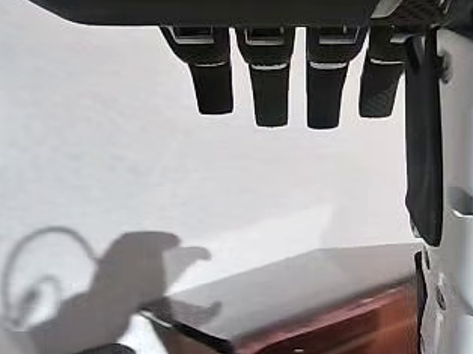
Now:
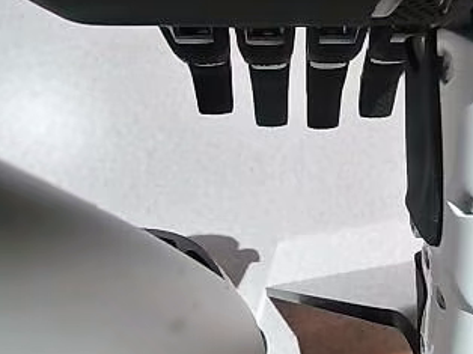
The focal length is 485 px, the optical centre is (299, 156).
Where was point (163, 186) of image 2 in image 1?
[20, 208]
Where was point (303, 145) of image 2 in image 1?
[176, 153]
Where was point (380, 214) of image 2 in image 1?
[256, 217]
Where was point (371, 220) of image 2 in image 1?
[247, 224]
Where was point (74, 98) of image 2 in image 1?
out of view
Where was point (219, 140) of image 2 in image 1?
[82, 154]
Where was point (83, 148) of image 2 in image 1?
out of view
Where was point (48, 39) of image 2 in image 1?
out of view
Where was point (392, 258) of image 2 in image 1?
[269, 259]
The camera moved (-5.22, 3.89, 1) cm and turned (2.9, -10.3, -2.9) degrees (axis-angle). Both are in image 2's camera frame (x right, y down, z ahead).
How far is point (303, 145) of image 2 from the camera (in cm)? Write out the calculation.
In image 1: (176, 153)
Lens distortion: small
Without the rotation = (176, 153) rotated by (-2.9, 10.3, 2.9) degrees = (265, 173)
Parallax in x = 265 - 303 = -38 px
Pixels from centre = 265 - 299 = -34 px
Depth = (focal length × move right - pixels from centre × move ahead) / parallax = (485 × (-5.22) - (-34) × 1) / (-38) = (-2531.7 - (-34)) / (-38) = -2497.7 / (-38) = 65.7 cm
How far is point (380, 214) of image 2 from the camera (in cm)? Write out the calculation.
In image 1: (256, 217)
Lens distortion: small
Without the rotation = (256, 217) rotated by (-2.9, 10.3, 2.9) degrees = (340, 242)
Parallax in x = 340 - 380 = -40 px
Pixels from centre = 340 - 299 = 41 px
Depth = (focal length × move right - pixels from centre × move ahead) / parallax = (485 × (-5.22) - 41 × 1) / (-40) = (-2531.7 - 41) / (-40) = -2572.7 / (-40) = 64.3 cm
